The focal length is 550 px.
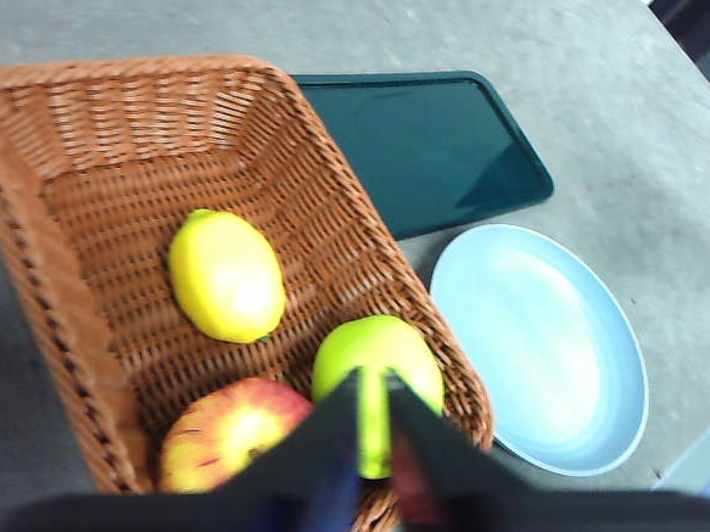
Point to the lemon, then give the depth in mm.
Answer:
(225, 276), 283 mm

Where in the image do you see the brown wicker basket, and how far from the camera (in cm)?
[90,127], 33.1 cm

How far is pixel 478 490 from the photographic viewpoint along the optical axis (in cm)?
7.6

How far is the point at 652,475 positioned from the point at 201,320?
14.12 inches

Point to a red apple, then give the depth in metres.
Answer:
(228, 430), 0.230 metres

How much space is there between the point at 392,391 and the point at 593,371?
38.3 centimetres

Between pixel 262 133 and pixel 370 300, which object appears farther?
pixel 262 133

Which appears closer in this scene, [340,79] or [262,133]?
[262,133]

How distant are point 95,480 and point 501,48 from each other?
1.948 feet

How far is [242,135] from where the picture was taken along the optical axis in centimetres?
38.8

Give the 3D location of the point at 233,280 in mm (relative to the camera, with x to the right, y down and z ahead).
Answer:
(-62, 7, 283)

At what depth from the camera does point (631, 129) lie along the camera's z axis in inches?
26.51

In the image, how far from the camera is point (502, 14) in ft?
2.21

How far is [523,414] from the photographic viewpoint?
1.291 ft

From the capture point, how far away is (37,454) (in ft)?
0.88

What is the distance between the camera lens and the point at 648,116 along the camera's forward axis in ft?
2.33

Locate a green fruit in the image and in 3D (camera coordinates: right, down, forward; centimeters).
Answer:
(379, 352), at (1.2, 4.4, 28.1)

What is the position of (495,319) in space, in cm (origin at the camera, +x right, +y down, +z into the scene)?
(10.9, 4.2, 42.7)

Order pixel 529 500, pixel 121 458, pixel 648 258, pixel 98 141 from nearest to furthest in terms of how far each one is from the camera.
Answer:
pixel 529 500, pixel 121 458, pixel 98 141, pixel 648 258

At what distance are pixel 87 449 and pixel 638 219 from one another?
558 mm

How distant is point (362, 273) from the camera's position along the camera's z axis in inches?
13.54
